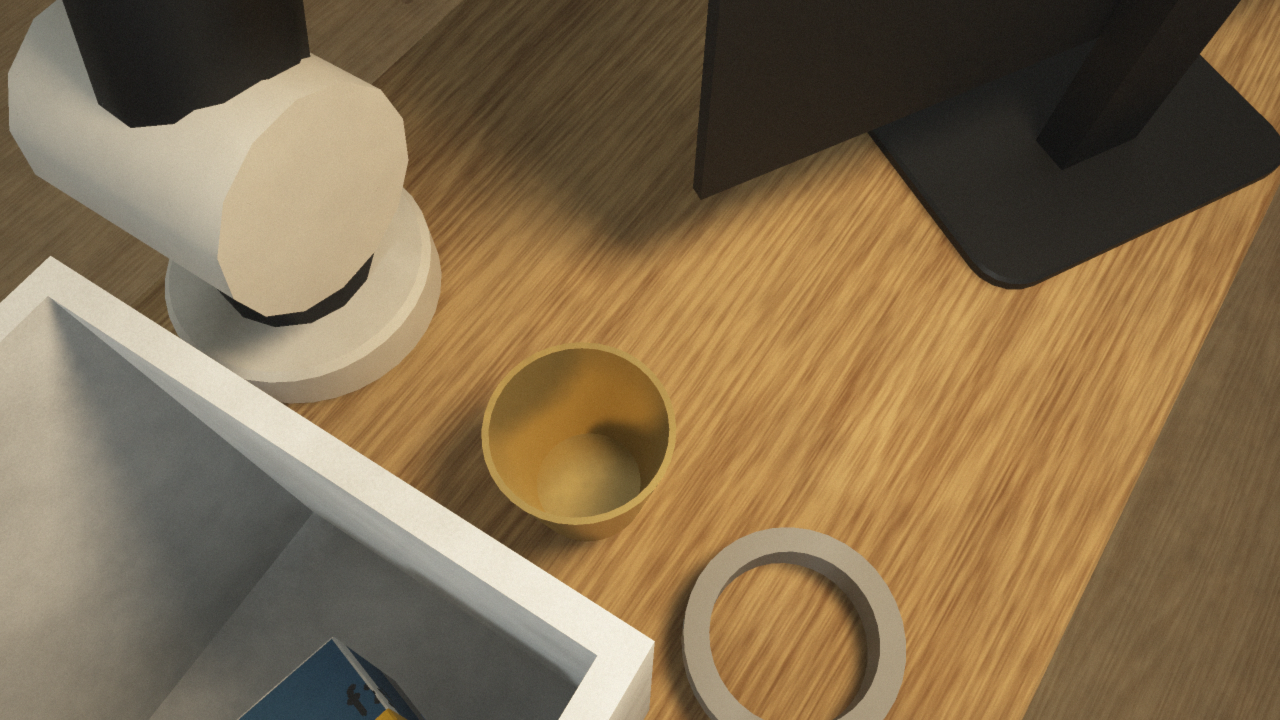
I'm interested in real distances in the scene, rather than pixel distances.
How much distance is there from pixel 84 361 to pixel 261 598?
0.19m

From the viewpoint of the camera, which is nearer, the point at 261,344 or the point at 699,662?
the point at 699,662

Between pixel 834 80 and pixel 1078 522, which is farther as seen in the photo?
pixel 1078 522

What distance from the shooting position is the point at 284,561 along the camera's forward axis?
0.43 m

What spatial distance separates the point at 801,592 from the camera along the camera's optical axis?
16.69 inches

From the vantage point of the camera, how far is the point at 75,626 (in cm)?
32.1

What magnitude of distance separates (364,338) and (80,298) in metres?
0.20

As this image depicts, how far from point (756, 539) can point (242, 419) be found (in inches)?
9.89

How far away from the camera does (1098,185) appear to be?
0.51m

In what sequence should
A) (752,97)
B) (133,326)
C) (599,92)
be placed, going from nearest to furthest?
(133,326), (752,97), (599,92)

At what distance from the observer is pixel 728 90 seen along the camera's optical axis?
0.35 metres

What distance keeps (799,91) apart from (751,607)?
0.782ft

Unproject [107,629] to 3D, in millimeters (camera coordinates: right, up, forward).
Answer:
(-205, -104, 339)

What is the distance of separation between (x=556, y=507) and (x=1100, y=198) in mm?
359

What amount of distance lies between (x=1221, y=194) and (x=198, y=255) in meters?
0.54

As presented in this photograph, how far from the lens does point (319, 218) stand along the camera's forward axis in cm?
37.2

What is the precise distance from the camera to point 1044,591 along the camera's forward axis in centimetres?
42.4

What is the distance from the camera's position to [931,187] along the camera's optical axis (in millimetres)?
514

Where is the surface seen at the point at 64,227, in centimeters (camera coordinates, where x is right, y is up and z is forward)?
(-106.4, 24.5, 162.4)

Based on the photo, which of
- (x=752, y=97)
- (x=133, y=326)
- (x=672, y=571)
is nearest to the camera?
(x=133, y=326)

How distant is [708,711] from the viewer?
0.39 metres

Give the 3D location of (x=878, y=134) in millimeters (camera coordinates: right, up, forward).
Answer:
(145, 137, 533)

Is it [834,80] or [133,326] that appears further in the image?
[834,80]
